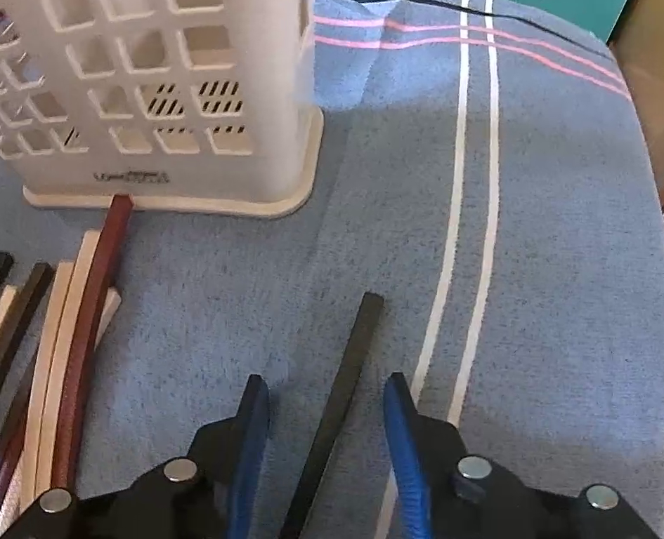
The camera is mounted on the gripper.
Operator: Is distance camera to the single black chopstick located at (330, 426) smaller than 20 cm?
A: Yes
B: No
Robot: A
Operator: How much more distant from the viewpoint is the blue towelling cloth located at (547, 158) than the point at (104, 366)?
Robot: 2.6 cm
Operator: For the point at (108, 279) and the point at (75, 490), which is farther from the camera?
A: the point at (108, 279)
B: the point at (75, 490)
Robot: A
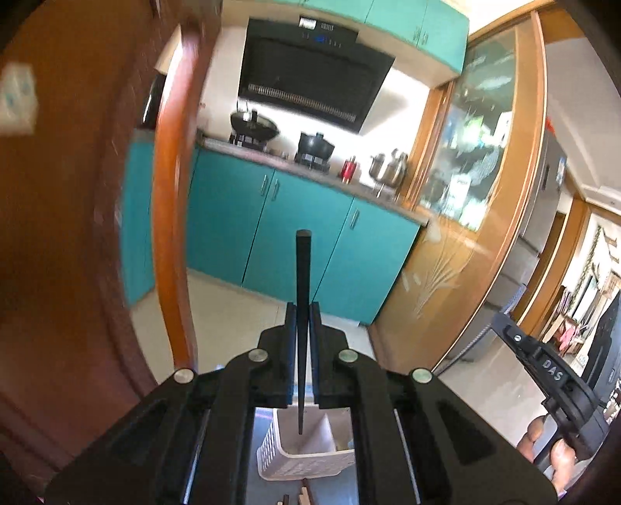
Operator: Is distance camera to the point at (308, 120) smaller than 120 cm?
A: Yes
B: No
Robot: B
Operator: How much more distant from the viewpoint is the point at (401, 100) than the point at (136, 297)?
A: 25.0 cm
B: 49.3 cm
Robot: B
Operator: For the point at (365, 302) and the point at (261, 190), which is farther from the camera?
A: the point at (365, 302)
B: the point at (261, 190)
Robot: A
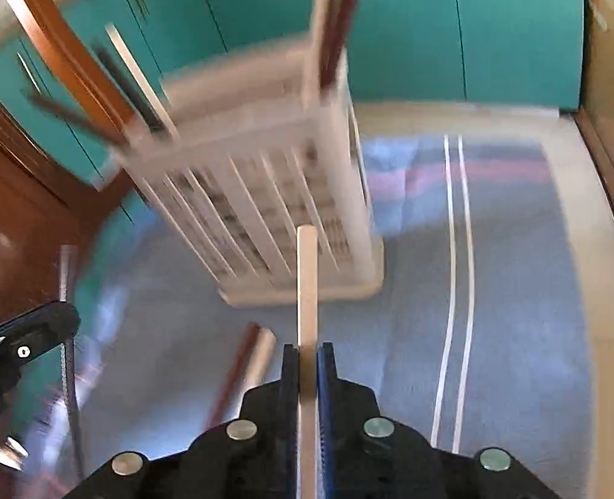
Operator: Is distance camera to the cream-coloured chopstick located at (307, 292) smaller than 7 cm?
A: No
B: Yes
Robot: A
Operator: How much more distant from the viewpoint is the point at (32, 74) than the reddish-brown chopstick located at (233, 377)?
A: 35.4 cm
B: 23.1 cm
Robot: A
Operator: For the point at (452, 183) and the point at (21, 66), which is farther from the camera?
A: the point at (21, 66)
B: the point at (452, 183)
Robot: A
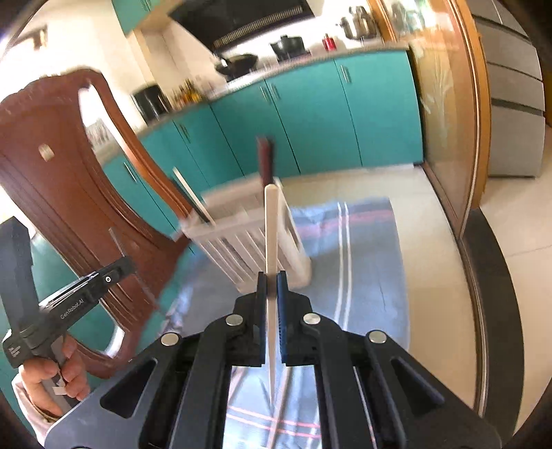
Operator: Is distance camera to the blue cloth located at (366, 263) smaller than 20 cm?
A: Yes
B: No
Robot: B
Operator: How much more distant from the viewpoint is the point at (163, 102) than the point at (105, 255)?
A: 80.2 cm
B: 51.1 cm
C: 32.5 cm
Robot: A
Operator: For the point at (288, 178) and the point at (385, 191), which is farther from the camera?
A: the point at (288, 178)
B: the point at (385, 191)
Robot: A
